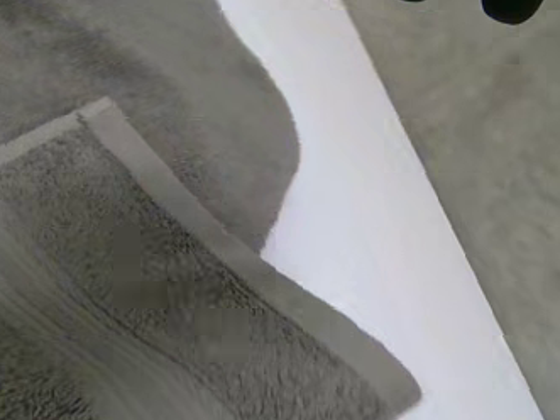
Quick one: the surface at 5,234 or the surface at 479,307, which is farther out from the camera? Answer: The surface at 479,307
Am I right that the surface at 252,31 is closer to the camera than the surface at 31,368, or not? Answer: No
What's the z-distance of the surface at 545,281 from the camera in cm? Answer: 58.6 centimeters
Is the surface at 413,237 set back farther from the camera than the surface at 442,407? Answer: Yes
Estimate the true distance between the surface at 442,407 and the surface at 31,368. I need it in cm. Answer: 30.0 centimeters
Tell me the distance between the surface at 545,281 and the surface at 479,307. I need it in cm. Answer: 5.8 centimeters
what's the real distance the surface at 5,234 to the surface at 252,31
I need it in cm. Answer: 30.7 centimeters
